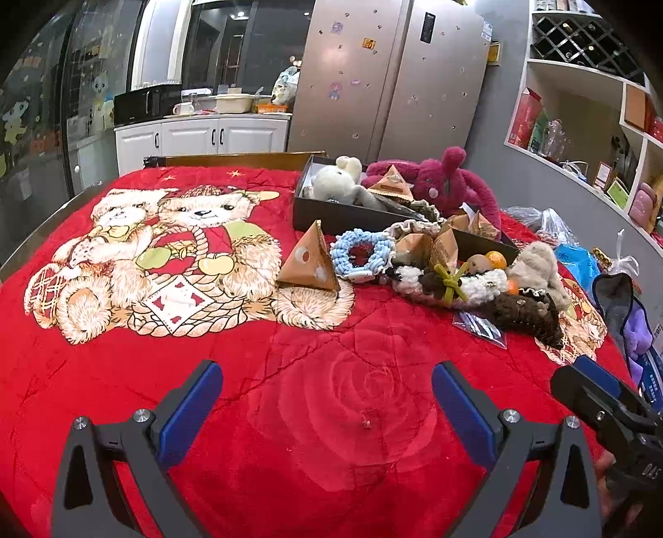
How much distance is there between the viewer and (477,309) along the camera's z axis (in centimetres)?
22.1

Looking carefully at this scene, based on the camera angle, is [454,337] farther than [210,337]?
Yes

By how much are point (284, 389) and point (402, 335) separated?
3.86 inches

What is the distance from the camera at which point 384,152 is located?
1107mm

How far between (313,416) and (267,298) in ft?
0.32

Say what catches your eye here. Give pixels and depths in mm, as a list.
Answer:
- brown paper pyramid packet (309,261): 198 mm
- fridge (394,83): 872 mm
- white plush (340,178): 274 mm
- red bear-print blanket (207,331): 158 mm
- magenta plush rabbit (448,182): 330 mm
- dark box (332,215): 266 mm

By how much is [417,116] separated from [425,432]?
1.30 meters

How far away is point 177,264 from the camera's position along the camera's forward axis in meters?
0.20

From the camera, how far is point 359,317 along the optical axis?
0.20 meters

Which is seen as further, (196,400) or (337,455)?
(337,455)

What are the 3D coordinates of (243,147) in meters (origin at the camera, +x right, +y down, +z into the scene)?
(-0.526, -0.884, 1.390)

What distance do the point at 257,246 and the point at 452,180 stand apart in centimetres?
29.9

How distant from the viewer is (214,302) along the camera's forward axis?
179 millimetres

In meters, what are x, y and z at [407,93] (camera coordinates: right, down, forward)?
(0.383, -0.904, 0.897)

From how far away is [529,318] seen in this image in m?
0.19

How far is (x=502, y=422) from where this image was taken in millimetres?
61

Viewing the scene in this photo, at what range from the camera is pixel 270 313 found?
0.597ft
